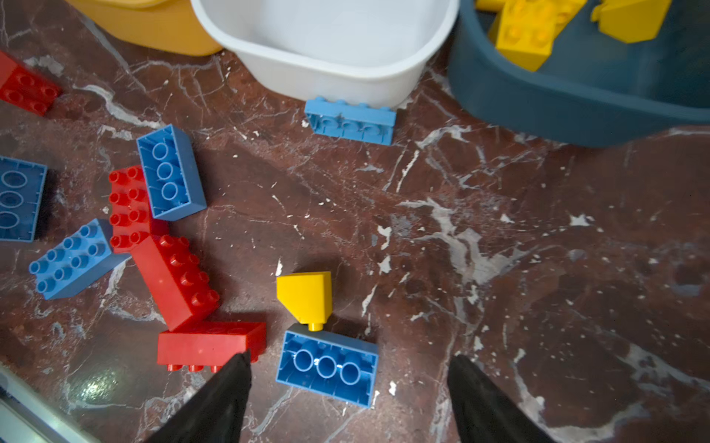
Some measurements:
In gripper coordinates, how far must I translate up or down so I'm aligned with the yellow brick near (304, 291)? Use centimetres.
The up/down move of the end effector in its own frame that lines it up with the yellow brick near (304, 291) is 2.3cm down.
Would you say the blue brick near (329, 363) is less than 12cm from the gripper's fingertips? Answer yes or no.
yes
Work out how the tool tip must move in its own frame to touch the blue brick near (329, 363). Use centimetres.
Measured from the fingertips in gripper coordinates, the blue brick near (329, 363) lies 1.0cm to the left, 7.0cm down and 5.1cm forward.
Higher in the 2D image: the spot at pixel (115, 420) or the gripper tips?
In the 2D image, the gripper tips appear higher than the spot at pixel (115, 420).
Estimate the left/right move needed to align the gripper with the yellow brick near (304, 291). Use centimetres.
For the yellow brick near (304, 291): 2.5cm to the left.
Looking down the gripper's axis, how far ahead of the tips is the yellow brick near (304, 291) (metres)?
Around 0.066m to go.
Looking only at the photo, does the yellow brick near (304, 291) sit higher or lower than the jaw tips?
The yellow brick near (304, 291) is higher in the photo.
